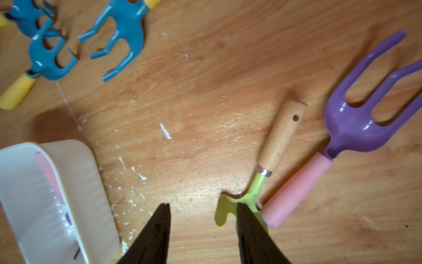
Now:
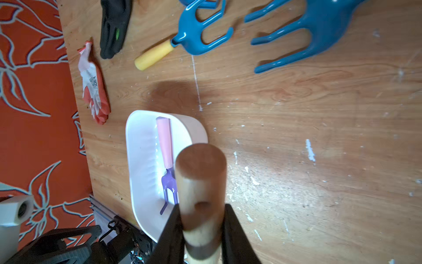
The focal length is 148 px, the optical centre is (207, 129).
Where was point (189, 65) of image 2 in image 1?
[57, 91]
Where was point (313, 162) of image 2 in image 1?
[171, 140]
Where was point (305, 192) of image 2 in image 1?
[177, 167]
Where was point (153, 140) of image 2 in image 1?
[42, 180]
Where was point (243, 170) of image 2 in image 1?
[131, 171]
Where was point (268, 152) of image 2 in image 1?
[141, 145]
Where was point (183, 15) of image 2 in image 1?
[31, 47]
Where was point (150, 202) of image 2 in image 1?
[59, 252]
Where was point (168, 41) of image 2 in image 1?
[24, 73]
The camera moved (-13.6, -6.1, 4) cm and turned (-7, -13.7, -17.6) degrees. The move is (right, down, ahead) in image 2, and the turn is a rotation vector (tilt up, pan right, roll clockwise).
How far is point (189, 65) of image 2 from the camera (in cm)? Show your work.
Match in image 1: (57, 91)
Lens distortion: small, but non-square pixels can throw off triangulation
Depth by eye ≈ 26.6 cm
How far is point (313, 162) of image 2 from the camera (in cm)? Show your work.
Match in image 1: (171, 140)
Lens distortion: small
Without the rotation = (171, 140) rotated by (7, 13.7, 17.6) degrees = (208, 116)
Shift in x = 208 - 313 = -105 px
Pixels from centre = 208 - 207 = 1 px
Depth = (focal length × move right - pixels from centre × move ahead) / shift = (148 × (-13.6) - 1 × 4) / (-105) = (-2012.8 - 4) / (-105) = -2016.8 / (-105) = 19.2 cm
